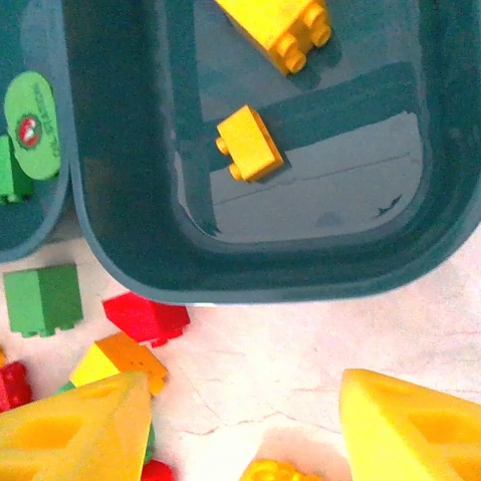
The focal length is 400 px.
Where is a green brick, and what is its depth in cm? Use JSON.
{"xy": [43, 299], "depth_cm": 24.0}
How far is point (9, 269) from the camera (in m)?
0.293
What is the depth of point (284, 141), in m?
0.201
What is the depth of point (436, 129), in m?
0.172
